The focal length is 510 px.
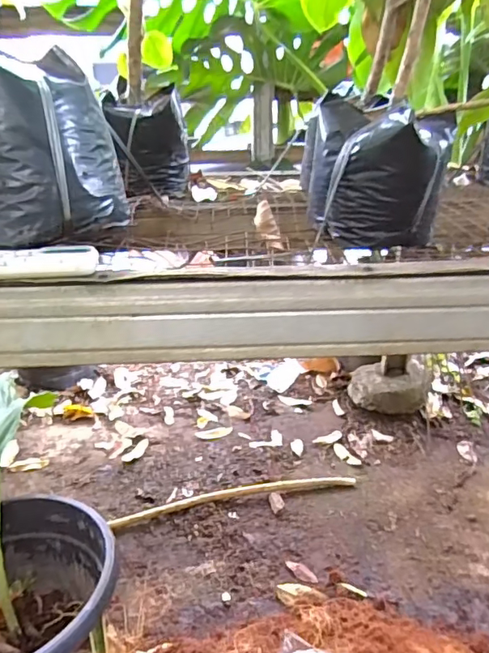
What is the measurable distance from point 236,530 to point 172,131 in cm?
82.7

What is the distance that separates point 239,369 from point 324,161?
49.72 inches

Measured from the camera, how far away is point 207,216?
0.80 m

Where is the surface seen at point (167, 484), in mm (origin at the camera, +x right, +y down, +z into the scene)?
(-190, 393, 1278)

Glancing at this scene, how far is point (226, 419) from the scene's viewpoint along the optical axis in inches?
61.02

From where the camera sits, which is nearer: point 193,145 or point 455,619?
point 455,619

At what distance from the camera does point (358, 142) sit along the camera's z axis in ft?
1.85

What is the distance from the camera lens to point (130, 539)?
43.43 inches

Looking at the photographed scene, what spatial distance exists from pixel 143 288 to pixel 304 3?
773 mm

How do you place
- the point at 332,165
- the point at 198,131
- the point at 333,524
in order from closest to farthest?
the point at 332,165 < the point at 333,524 < the point at 198,131

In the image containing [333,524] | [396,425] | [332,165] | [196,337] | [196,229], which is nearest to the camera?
[196,337]

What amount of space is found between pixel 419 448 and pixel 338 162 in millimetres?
1031

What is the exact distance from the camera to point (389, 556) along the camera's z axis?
1.07 metres

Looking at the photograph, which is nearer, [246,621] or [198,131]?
[246,621]

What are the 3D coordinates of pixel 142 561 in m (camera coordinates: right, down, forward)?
(-0.207, 0.479, 1.047)

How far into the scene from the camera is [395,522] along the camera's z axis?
115.6cm

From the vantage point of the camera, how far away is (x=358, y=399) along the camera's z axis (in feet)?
5.02

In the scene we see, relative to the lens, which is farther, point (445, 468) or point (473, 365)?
point (473, 365)

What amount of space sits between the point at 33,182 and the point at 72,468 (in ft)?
3.25

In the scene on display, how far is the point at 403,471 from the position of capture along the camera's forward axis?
4.326 feet

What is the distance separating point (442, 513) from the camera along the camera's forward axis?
1183mm

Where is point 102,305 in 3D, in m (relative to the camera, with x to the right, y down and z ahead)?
(-0.128, -0.019, 0.464)

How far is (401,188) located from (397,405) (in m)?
1.02
